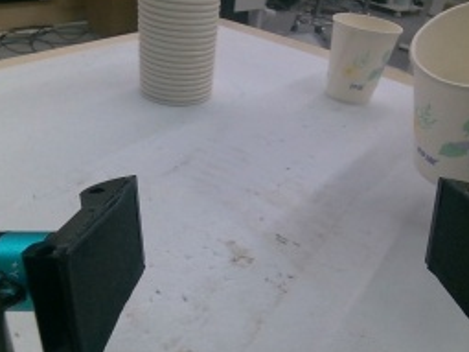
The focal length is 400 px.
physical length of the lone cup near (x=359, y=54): 99mm
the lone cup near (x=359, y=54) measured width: 61mm
